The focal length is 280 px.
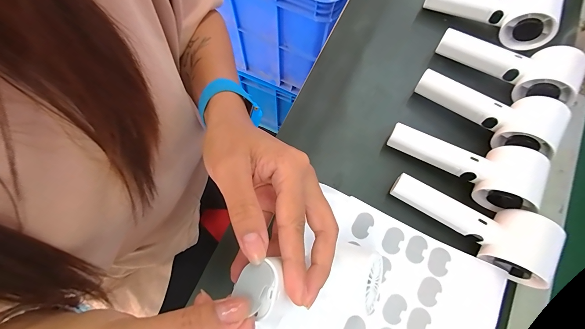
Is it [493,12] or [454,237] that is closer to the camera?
[454,237]

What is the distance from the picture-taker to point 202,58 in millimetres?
269

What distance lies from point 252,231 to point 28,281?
0.139m

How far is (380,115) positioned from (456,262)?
0.608 feet

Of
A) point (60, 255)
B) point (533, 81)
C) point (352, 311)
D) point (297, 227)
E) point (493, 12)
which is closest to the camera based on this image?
point (297, 227)

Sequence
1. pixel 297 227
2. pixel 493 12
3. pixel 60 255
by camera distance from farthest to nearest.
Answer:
pixel 493 12 → pixel 60 255 → pixel 297 227

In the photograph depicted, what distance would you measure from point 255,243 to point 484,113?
0.301 metres

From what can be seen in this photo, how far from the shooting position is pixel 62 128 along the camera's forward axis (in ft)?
0.537

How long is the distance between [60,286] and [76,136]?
0.098 m

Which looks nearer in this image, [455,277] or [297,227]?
[297,227]

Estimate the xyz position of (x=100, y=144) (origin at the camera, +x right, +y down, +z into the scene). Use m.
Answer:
(-0.125, -0.013, 0.182)

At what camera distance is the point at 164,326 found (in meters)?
0.124

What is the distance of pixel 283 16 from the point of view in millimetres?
561

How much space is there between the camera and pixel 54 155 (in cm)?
16.7

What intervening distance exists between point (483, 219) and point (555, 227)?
58mm

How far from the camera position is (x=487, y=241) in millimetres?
272

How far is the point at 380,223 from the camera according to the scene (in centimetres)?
30.8

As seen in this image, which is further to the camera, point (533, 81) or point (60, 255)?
point (533, 81)

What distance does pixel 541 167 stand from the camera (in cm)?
27.3

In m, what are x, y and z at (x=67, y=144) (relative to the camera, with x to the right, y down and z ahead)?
(-0.137, -0.012, 0.170)

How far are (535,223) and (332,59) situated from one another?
0.285 meters

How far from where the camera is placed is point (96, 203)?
195 millimetres

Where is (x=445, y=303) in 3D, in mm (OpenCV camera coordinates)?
(153, 140, 279)
